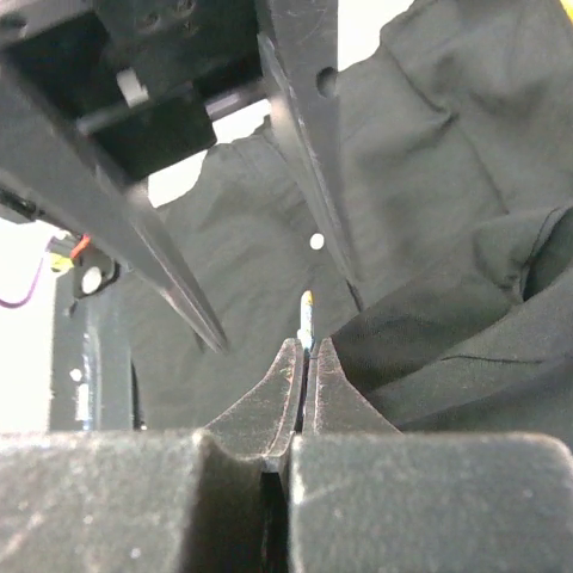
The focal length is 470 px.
lateral gap from the fingertips to the black cloth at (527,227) - Right 8 cm.
remaining end effector advance to the black cloth - 6 cm.
